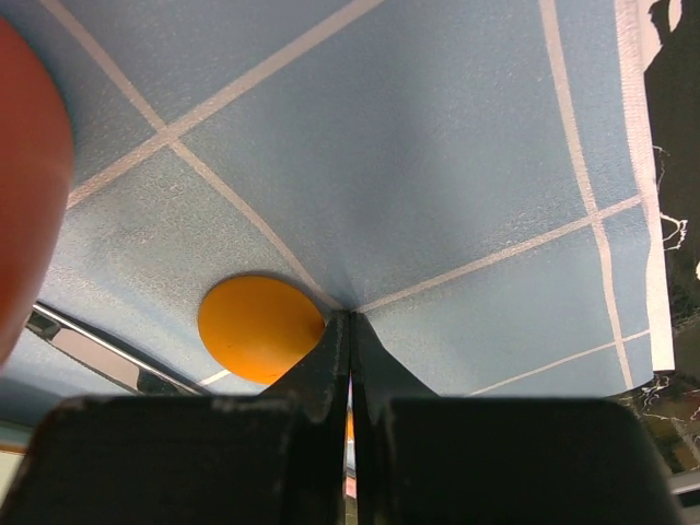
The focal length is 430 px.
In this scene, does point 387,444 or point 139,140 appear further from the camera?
point 139,140

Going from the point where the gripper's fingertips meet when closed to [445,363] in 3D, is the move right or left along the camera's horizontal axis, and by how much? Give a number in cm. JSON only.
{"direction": "right", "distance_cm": 3.9}

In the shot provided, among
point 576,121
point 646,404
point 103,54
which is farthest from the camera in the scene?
point 646,404

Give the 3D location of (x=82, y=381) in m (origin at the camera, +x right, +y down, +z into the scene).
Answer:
(-0.102, 0.043, 0.159)

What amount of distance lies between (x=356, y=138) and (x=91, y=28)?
0.058m

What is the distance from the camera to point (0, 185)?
74mm

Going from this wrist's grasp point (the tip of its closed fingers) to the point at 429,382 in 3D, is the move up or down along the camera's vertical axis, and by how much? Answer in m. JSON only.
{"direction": "down", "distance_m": 0.030}

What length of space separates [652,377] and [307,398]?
7.79 inches

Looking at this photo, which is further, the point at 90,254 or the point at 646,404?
the point at 646,404

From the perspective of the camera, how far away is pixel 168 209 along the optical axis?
0.111 meters

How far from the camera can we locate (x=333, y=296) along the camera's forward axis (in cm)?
14.1

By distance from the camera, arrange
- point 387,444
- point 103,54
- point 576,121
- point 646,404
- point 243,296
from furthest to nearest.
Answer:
point 646,404 → point 243,296 → point 576,121 → point 103,54 → point 387,444

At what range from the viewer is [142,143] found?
0.099 meters

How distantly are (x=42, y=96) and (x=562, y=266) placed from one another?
14.8 centimetres

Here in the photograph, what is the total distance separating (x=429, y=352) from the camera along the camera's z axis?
0.554 ft

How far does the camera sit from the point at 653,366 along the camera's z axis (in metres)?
0.195

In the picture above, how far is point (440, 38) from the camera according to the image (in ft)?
0.296

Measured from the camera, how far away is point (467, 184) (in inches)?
4.57

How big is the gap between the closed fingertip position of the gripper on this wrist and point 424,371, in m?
0.049

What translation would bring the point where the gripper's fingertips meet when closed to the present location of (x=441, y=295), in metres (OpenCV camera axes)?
(0.031, -0.010, -0.003)

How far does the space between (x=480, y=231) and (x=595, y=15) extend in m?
0.059

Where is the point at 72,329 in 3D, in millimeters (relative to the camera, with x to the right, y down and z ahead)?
(-92, 20, 138)

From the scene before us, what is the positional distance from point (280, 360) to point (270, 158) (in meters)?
0.067

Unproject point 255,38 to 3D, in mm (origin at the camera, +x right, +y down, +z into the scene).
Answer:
(-20, -46, 86)

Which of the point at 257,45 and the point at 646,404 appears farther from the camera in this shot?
the point at 646,404

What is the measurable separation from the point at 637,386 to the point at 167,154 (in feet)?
0.745

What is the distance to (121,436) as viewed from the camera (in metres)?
0.033
